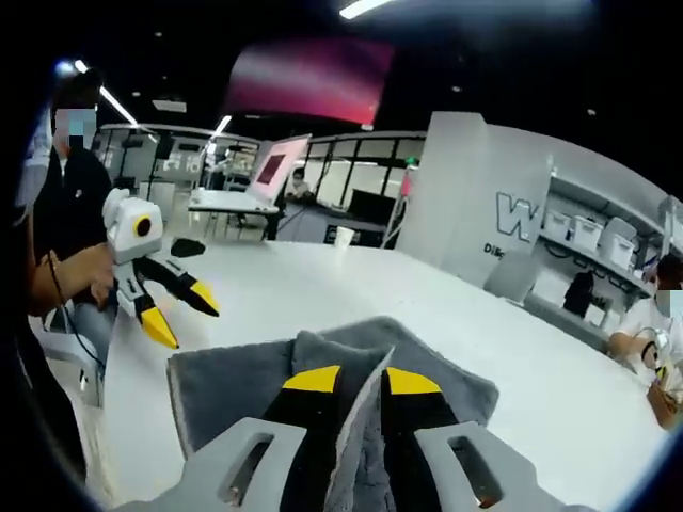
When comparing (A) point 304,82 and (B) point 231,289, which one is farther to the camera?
(A) point 304,82

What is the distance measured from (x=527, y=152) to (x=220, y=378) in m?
3.527

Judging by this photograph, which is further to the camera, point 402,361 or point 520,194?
point 520,194

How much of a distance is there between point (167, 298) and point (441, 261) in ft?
10.097

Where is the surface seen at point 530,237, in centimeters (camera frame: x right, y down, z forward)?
(225.7, -37.2, 220.9)

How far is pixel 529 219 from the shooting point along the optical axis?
2197 millimetres

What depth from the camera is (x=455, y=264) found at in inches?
117.11

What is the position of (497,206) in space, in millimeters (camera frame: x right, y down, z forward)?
(1933, -807, 2508)

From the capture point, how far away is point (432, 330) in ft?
1.462

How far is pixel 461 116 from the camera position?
2.509m

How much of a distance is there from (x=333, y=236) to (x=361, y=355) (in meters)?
2.418

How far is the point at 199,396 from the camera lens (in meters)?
0.148

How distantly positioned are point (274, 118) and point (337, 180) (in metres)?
4.784

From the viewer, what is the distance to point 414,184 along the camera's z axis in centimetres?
315.9

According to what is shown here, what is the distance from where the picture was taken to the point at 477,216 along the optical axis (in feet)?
8.926

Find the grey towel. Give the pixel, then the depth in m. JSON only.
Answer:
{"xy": [320, 351], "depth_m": 0.259}

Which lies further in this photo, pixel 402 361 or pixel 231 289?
pixel 231 289

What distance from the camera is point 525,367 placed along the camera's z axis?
0.349m
